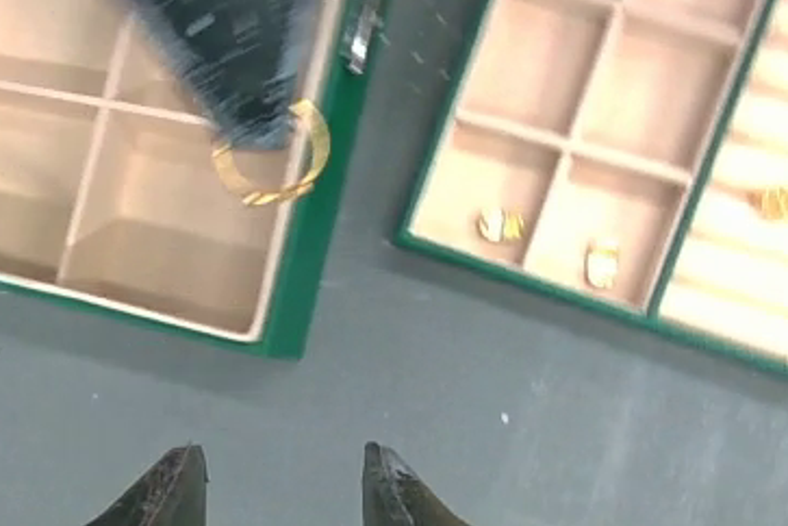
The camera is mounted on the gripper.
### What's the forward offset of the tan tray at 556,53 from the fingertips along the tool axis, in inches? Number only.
7.8

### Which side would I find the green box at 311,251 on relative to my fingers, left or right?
right

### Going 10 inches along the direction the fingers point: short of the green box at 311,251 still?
No.

